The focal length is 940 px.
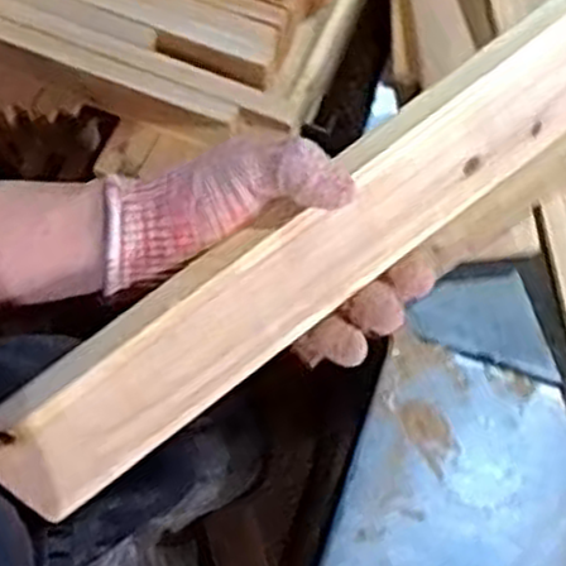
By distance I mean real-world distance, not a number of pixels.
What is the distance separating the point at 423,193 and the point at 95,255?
17.9 cm

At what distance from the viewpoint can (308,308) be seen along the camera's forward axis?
51.6 cm

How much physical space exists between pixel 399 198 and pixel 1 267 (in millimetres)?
209

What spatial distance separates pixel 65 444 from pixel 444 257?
1.392ft

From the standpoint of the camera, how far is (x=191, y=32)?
75.0 centimetres

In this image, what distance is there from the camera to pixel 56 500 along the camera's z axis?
1.614ft

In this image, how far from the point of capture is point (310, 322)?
521mm

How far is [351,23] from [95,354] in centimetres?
61.4

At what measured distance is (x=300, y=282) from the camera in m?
0.501

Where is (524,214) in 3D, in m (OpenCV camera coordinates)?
(0.208, -0.060, 0.820)

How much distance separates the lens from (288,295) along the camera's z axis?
1.648ft

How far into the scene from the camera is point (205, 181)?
1.503ft

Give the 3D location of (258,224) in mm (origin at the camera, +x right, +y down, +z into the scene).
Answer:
(-13, -30, 477)

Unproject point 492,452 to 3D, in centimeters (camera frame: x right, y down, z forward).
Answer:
(17.7, 14.3, 82.1)

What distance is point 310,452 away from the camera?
4.655 ft

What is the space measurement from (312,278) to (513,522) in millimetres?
399

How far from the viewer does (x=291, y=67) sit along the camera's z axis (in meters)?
0.862
